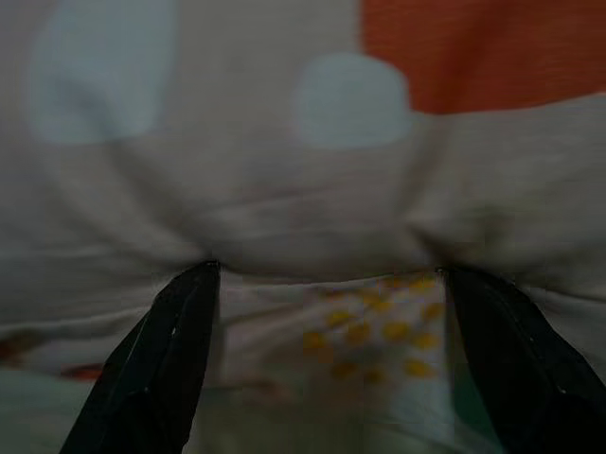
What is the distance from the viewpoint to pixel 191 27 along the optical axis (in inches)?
3.35

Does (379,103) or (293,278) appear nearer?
(379,103)

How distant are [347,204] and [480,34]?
4.4 centimetres

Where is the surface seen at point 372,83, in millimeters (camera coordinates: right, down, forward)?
(14, -29, 79)

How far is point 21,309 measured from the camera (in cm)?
11.1

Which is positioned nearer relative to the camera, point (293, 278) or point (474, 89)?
point (474, 89)

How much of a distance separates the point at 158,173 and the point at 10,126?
1.55 inches

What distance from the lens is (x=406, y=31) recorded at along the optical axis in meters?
0.079

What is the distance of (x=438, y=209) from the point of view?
0.087 m

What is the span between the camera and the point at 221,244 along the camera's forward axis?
9.7 cm

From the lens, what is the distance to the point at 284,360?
119 millimetres

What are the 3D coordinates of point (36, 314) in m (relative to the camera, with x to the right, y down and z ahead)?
(-0.079, 0.027, 0.113)

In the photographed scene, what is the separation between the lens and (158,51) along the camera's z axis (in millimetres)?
86

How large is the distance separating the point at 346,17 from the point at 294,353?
0.302 ft

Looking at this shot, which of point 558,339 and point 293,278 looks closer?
point 558,339

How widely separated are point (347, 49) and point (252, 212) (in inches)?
1.60

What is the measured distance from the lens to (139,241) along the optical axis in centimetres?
9.9

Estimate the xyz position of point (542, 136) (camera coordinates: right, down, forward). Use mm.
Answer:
(50, -18, 79)

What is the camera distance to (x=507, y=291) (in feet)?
0.294

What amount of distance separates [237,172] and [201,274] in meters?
0.032
